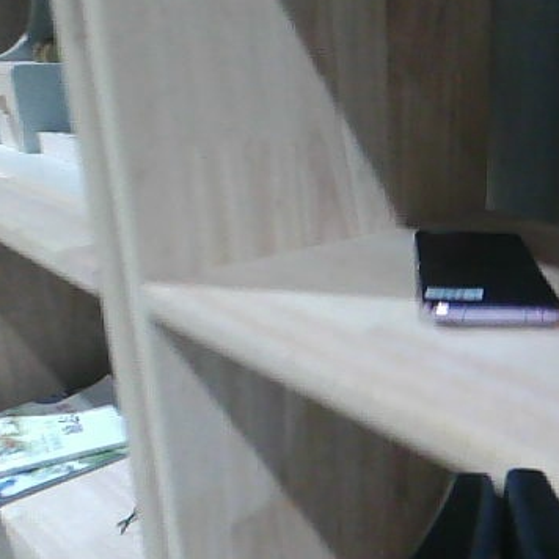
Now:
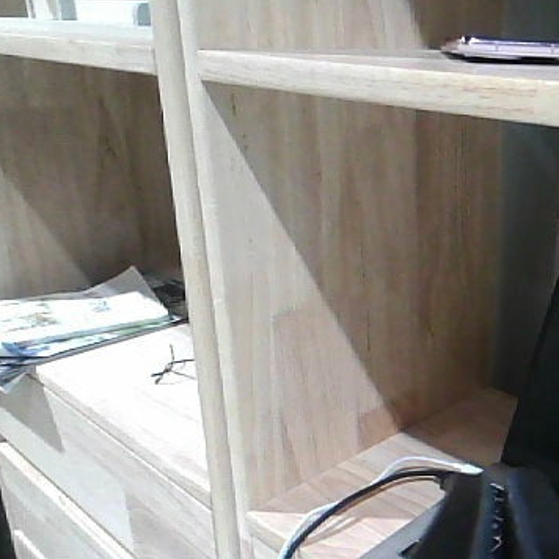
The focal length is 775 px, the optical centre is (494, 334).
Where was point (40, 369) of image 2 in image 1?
[3, 511]
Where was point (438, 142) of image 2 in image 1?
hidden
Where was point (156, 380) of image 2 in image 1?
[121, 530]
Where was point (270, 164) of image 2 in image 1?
[227, 376]
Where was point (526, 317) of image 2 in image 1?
hidden
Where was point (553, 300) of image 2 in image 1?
hidden
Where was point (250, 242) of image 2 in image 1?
[204, 458]
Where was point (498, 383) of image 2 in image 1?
hidden
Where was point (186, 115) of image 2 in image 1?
[132, 342]
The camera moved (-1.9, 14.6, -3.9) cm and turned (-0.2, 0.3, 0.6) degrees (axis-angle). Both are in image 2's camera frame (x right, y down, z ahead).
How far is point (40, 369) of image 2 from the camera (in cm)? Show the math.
Same point in image 1: (3, 511)
Lens distortion: small
With the camera's turn undone = (3, 511) rotated by (0.2, -0.3, -0.6) degrees = (0, 514)
Disparity in y = 514 − 369 = 145 px
Pixels from centre = 514 − 334 = 180 px
Depth = (focal length × move down − pixels from centre × move ahead) / disparity = (775 × 14.6 − 180 × (-3.9)) / 145 = (11315 − (-702)) / 145 = 12017 / 145 = 82.9 cm
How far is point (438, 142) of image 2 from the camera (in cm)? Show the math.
Same point in image 1: hidden, so can't triangulate
Estimated depth ≈ 66.3 cm
